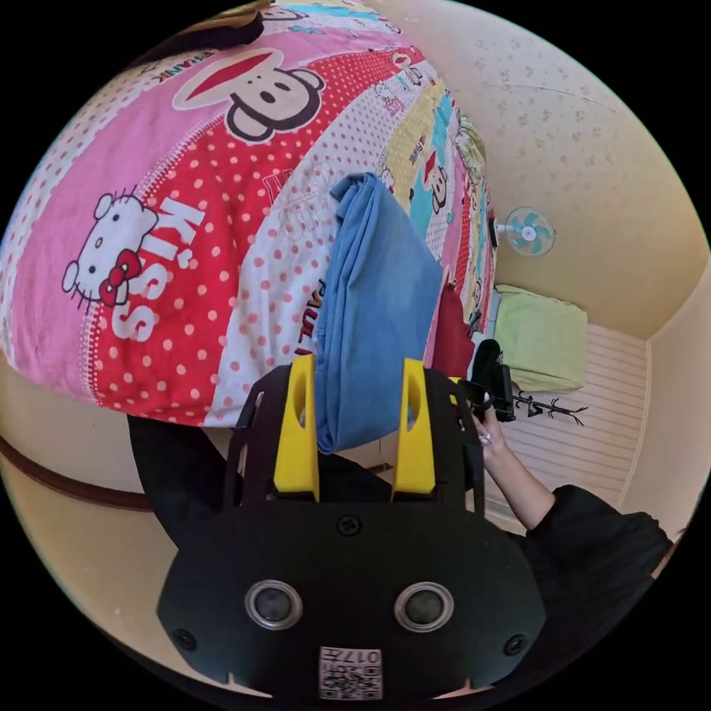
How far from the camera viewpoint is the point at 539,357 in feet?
4.730

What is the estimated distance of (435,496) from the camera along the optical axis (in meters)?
0.058

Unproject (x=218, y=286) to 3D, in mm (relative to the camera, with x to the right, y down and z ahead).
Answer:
(-101, -54, 122)

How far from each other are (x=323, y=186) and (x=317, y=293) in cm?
12.1

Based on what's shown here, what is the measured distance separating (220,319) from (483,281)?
1.125 m

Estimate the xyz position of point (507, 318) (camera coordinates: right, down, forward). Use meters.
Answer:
(1.365, -0.418, 1.611)

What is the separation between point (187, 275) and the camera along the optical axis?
103 mm

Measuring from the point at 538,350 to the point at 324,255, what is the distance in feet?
6.757

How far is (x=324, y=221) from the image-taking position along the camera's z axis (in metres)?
0.184

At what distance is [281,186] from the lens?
0.139 meters

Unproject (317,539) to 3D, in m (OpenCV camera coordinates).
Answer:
(-0.011, 0.046, 0.042)

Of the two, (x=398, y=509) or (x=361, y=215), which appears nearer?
(x=398, y=509)

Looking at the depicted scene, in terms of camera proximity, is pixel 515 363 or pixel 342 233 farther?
pixel 515 363

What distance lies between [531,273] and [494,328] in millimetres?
620

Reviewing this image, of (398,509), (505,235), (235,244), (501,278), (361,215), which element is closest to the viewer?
(398,509)

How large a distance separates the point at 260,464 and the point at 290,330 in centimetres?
13.1

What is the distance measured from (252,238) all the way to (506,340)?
207.0 cm

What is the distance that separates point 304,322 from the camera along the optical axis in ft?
0.610

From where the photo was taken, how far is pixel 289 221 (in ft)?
0.508

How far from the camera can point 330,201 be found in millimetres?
183

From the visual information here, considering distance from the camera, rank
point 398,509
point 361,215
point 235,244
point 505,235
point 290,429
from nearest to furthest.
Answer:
point 398,509
point 290,429
point 235,244
point 361,215
point 505,235

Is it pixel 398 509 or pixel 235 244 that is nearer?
pixel 398 509

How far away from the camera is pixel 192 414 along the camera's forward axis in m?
0.125
